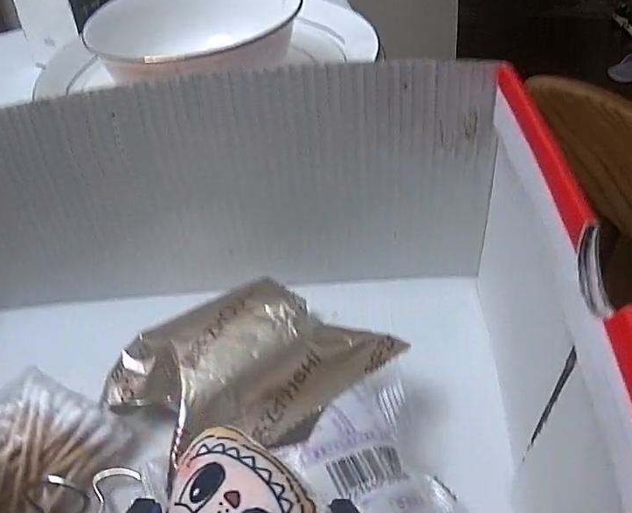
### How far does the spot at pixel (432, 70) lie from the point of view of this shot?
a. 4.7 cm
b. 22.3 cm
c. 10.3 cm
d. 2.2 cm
b

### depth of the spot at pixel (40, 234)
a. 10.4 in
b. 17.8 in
a

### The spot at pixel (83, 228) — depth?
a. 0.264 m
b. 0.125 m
a

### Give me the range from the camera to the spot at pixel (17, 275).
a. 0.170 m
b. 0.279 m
b

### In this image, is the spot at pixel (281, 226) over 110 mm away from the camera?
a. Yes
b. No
a

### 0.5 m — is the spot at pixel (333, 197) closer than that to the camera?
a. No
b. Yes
b

